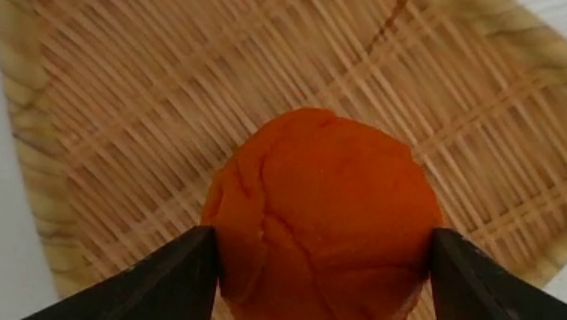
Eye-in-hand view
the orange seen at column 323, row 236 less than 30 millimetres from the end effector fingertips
yes
